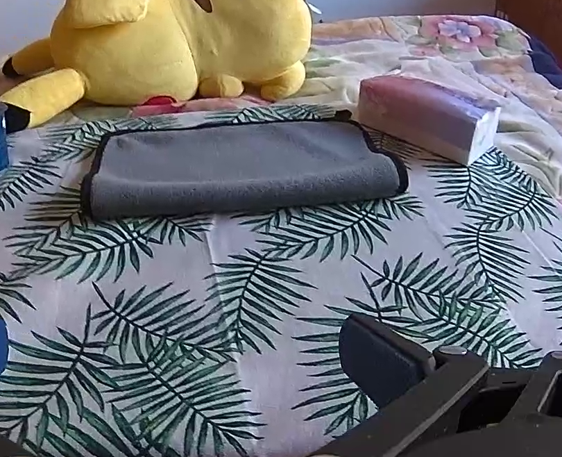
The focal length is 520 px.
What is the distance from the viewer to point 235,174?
480mm

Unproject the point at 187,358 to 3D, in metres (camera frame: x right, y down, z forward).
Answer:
(-0.056, 0.081, 0.309)

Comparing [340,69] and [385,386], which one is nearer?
[385,386]

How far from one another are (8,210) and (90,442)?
0.275 meters

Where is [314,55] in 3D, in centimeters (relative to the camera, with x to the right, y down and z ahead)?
(6.9, -31.4, 91.7)

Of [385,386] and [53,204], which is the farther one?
[53,204]

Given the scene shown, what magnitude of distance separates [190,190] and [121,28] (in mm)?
328

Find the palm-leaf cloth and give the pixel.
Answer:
(173, 308)

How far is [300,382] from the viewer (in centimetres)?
30.0

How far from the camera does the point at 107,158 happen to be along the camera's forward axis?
1.653 feet

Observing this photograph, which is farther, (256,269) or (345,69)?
(345,69)

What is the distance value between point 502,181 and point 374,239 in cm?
20.0

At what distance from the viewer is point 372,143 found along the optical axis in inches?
22.03

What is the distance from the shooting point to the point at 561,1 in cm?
144.1

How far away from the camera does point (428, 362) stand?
103mm

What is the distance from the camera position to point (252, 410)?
27.8 cm

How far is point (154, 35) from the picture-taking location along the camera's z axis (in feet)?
2.143

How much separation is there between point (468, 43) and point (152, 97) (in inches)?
27.22
